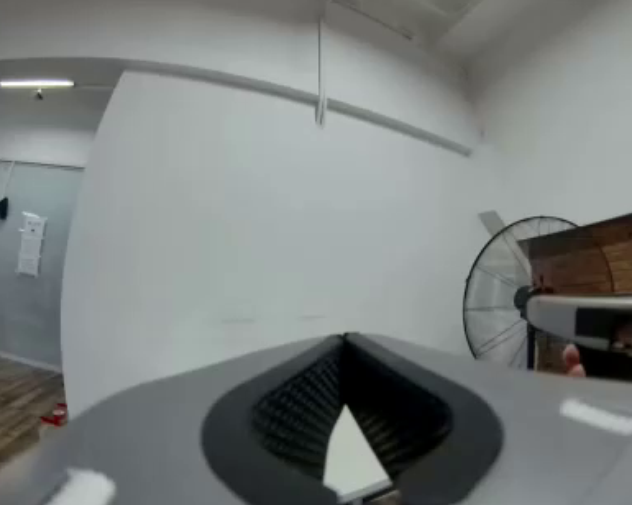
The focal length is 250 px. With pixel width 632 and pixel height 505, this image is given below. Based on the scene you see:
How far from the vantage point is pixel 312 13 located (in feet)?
3.89

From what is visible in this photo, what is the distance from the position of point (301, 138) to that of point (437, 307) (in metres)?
1.15

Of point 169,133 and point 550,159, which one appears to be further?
point 550,159

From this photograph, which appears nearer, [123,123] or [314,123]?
[123,123]

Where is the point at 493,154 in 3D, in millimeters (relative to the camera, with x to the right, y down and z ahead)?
(1368, -723, 1541)

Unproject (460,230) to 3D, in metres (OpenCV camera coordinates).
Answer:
(0.928, -0.125, 1.440)

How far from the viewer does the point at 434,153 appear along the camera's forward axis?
145.8cm

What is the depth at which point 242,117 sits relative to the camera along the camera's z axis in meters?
1.02

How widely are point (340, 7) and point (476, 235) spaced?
1.94 m

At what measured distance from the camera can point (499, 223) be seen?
1.44 metres

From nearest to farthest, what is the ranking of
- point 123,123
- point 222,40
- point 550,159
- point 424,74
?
1. point 123,123
2. point 222,40
3. point 550,159
4. point 424,74

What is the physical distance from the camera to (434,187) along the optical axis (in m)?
1.40

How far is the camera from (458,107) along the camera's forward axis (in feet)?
5.22

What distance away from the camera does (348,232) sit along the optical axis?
114.6 cm

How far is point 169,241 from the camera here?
0.87 meters

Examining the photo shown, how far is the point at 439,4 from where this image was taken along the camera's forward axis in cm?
119.0

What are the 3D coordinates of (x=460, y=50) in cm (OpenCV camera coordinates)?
(127.2, -176.4, 153.4)

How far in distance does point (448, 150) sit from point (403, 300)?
1.15 metres

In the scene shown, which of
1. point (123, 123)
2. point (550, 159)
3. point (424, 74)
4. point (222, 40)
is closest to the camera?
point (123, 123)

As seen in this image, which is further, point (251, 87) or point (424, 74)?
point (424, 74)

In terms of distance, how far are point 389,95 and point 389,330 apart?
1366 mm

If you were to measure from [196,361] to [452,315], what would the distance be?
1.30 metres

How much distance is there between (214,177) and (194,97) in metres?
0.42
